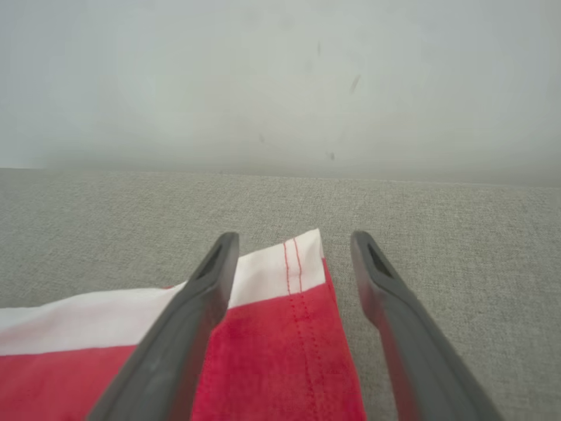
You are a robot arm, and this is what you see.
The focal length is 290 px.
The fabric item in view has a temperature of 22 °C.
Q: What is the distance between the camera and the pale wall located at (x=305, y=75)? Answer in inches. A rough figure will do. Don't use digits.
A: Ten inches.
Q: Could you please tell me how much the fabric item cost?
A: I'm sorry, but I can't tell its price from the photo.
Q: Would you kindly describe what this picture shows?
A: The picture shows two dark gripper fingers over a red fabric item with a white border, lying on a grey textured surface in front of a pale wall.
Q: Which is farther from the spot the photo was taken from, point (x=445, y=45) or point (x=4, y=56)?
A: Point (x=4, y=56).
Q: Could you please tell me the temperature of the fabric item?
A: The temperature of the fabric item is 22 °C.
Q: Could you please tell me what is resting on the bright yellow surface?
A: The surface is actually grey rather than yellow, and a red and white piece of fabric is resting on it.
